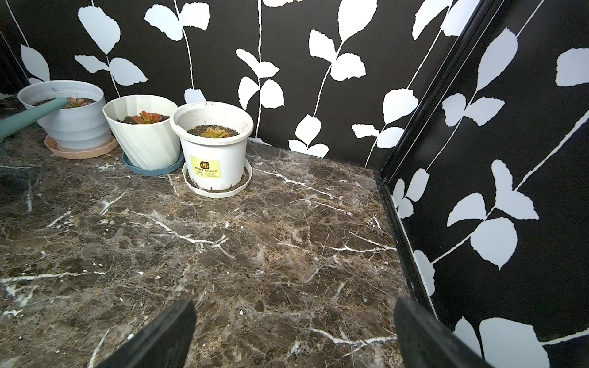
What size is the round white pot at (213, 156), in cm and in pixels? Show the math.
Real size ≈ 19.7 cm
Opposite edges: (199, 186), (216, 102)
Apparent size = √((216 − 199)² + (186 − 102)²) = 86 px
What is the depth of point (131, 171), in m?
0.485
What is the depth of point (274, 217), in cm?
47.6
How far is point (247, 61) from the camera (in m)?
0.569
